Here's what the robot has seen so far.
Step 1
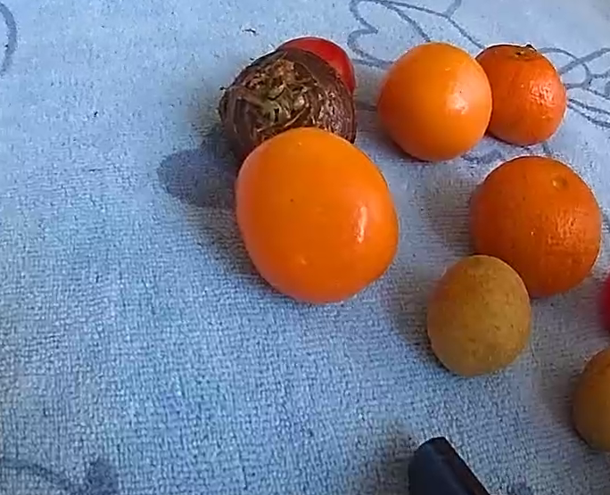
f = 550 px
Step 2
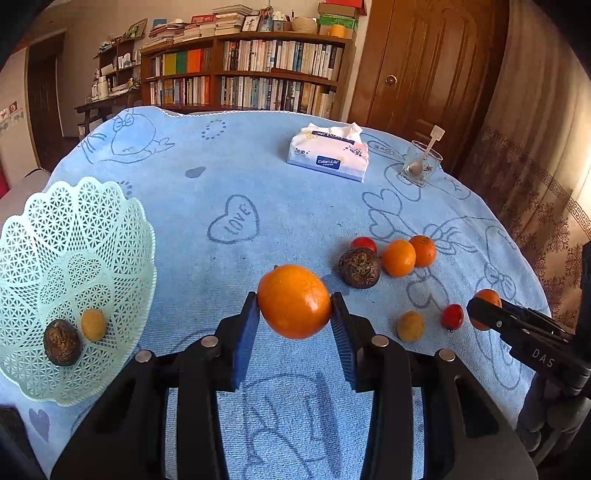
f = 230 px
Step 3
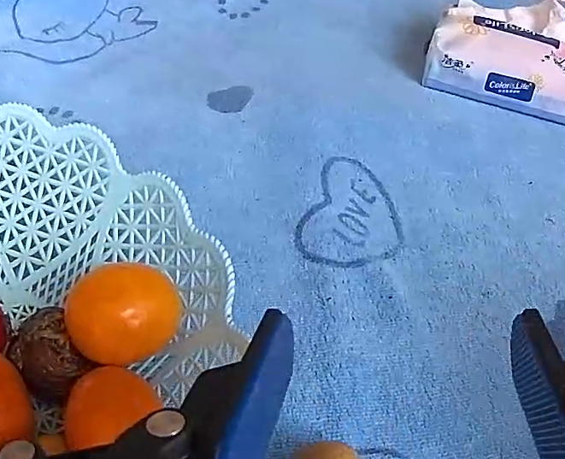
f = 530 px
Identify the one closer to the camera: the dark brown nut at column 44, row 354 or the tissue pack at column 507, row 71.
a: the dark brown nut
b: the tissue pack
a
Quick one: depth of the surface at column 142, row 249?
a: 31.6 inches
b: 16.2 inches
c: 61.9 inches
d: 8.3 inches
d
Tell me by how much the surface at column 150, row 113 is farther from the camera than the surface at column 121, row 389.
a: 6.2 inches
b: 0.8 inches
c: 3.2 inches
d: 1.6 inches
a
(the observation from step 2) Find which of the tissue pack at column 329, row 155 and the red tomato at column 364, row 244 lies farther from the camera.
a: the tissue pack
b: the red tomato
a
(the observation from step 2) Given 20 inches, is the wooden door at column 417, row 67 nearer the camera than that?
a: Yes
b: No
b
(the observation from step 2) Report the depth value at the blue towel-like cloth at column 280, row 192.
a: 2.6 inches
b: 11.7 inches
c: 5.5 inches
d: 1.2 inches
b
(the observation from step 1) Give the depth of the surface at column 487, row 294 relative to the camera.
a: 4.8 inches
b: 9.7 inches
a
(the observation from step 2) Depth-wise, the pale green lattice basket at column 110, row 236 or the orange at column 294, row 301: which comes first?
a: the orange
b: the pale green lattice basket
a
